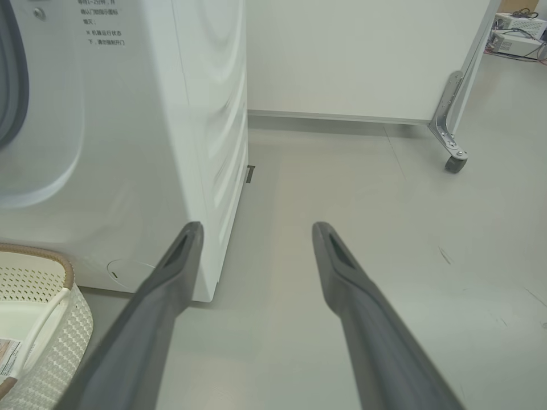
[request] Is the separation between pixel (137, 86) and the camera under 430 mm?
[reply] yep
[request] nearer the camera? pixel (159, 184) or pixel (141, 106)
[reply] pixel (141, 106)
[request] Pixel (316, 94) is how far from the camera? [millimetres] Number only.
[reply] 869
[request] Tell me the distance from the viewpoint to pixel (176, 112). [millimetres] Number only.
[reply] 252
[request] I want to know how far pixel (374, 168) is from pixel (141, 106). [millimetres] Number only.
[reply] 740
